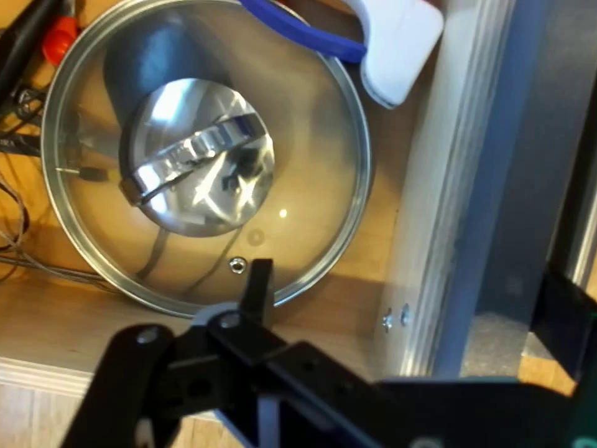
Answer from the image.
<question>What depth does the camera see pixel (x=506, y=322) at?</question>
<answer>14.5 centimetres</answer>
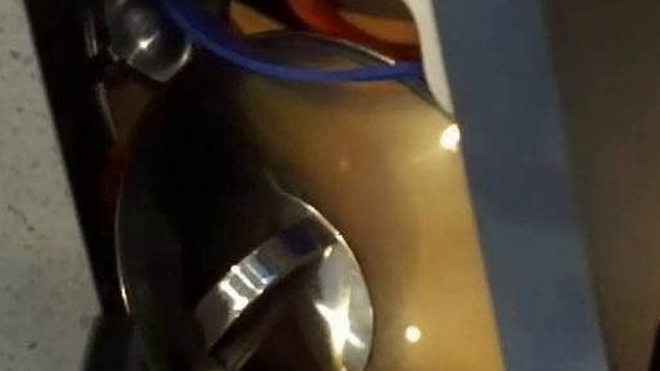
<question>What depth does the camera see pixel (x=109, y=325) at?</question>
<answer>14.8 centimetres</answer>
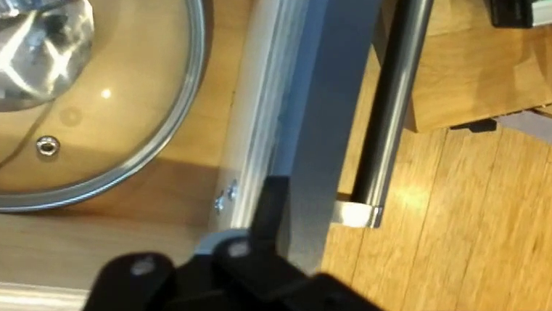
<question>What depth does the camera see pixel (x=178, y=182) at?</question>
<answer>29.5 centimetres</answer>
